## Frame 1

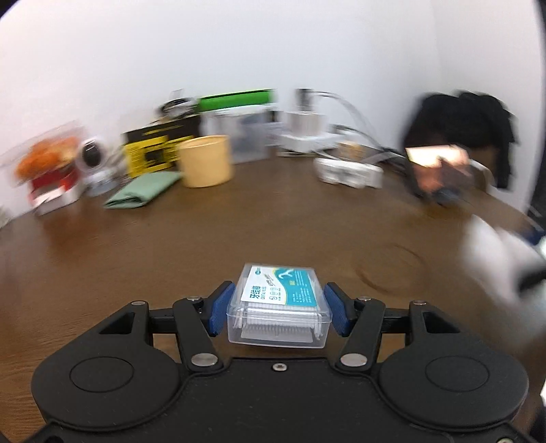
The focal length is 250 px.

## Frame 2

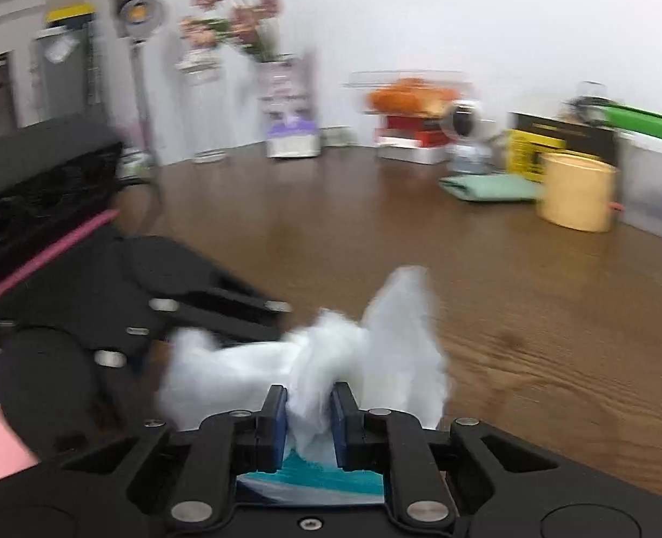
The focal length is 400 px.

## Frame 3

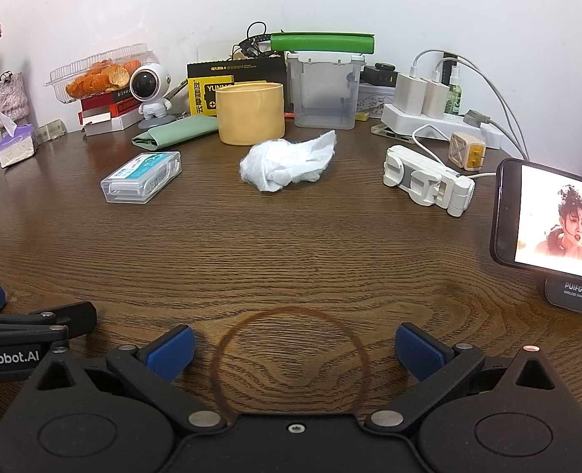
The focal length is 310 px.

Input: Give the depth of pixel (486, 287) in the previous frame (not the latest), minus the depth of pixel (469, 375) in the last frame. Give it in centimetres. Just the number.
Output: 23.4
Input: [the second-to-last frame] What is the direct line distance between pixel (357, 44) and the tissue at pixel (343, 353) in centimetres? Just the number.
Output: 91.7
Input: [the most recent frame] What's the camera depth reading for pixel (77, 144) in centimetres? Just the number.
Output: 52.1
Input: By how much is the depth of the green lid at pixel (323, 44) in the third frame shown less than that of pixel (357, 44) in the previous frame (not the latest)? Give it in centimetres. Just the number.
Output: 47.6
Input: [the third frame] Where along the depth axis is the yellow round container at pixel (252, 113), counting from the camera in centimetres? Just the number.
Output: 37.0
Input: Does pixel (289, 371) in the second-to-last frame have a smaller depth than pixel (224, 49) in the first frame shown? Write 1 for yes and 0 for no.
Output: 1
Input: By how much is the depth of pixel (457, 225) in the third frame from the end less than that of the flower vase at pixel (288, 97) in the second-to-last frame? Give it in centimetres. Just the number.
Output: 68.3
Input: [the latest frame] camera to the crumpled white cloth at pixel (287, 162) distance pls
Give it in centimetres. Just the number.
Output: 27.6
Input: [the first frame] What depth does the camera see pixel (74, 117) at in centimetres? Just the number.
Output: 43.5
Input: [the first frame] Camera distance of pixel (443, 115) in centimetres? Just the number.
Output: 76.5
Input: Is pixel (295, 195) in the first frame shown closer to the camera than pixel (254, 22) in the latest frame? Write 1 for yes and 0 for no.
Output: 1
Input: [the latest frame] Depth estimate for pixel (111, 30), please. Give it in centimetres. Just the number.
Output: 52.0
